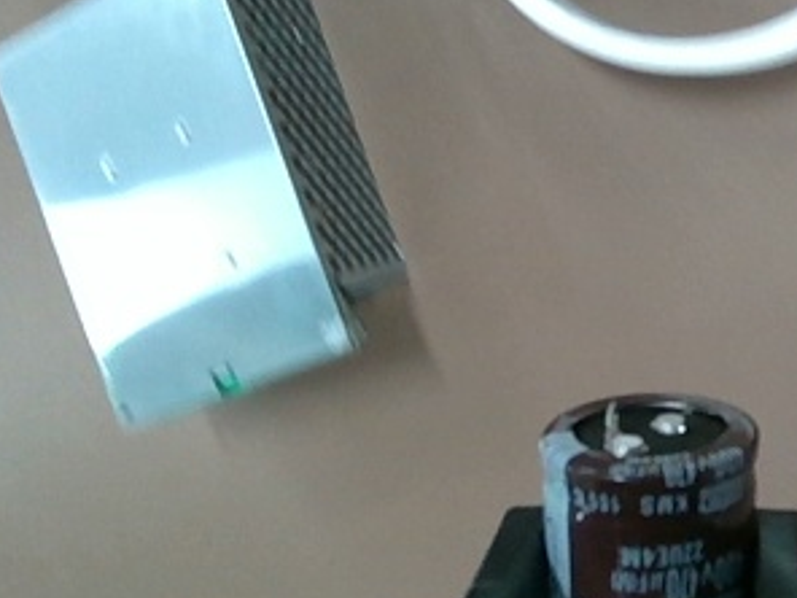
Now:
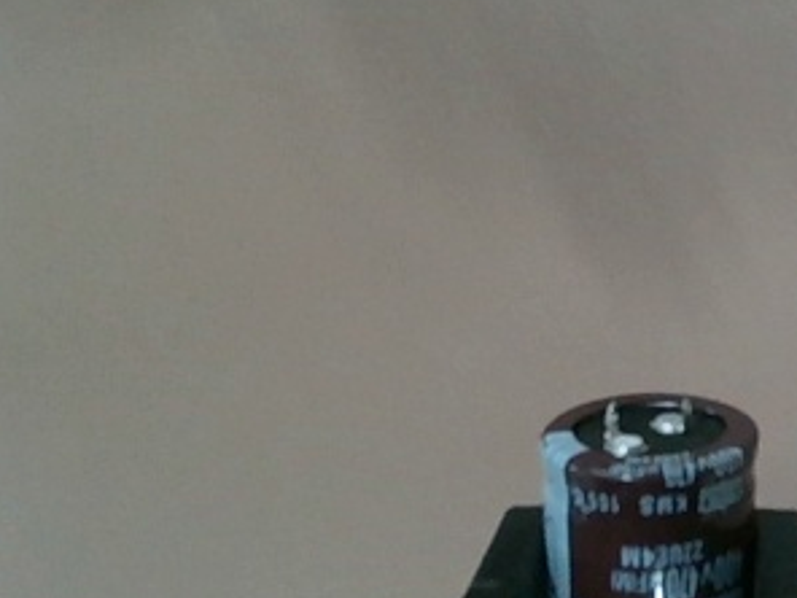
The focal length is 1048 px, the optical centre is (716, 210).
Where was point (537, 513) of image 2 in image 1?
on the gripper
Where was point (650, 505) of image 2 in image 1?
moved
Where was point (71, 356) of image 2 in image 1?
out of view
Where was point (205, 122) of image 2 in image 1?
hidden
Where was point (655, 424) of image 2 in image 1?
on the gripper
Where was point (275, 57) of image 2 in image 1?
hidden
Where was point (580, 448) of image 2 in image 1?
on the gripper
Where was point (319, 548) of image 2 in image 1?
out of view
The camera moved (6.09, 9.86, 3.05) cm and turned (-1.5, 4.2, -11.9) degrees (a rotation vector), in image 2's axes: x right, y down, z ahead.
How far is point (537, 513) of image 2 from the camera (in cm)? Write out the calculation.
Match in image 1: it moves with the camera, so can't triangulate
Depth by eye ~ 16.1 cm
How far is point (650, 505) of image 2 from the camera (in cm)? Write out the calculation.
Match in image 1: it moved, so can't triangulate
Depth by eye ~ 13.1 cm
